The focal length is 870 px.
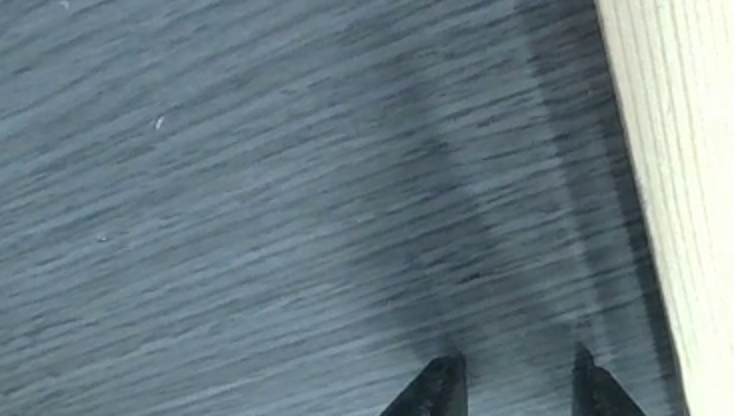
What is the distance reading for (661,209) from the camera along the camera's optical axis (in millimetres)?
120

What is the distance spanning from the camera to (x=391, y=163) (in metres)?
0.132

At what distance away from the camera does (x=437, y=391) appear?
124 millimetres

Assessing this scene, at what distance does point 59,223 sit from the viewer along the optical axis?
14.6 centimetres

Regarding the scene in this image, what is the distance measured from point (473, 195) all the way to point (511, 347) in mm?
29

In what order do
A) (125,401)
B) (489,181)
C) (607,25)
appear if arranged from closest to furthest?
1. (607,25)
2. (489,181)
3. (125,401)

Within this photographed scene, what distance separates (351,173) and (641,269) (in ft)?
0.158

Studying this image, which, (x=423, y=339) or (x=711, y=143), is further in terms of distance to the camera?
(x=423, y=339)

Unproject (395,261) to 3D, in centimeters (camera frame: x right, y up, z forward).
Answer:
(0.5, -0.9, 13.9)

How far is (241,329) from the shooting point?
0.492 ft

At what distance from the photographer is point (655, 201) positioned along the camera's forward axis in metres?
0.120

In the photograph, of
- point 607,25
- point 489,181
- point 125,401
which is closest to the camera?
point 607,25

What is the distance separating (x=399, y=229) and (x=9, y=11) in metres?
0.061

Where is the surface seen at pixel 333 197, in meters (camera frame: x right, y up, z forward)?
(-0.005, 0.002, 0.136)

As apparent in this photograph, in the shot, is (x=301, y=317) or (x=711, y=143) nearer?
(x=711, y=143)

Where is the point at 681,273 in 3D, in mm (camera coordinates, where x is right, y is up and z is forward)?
(47, -10, 125)

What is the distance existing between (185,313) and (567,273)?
64 millimetres

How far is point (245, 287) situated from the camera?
14.6cm

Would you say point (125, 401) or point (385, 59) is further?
point (125, 401)

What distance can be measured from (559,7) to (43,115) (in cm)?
7.6

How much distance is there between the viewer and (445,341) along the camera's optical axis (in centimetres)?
14.5

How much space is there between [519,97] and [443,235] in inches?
1.01

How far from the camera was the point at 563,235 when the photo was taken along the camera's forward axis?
0.133m
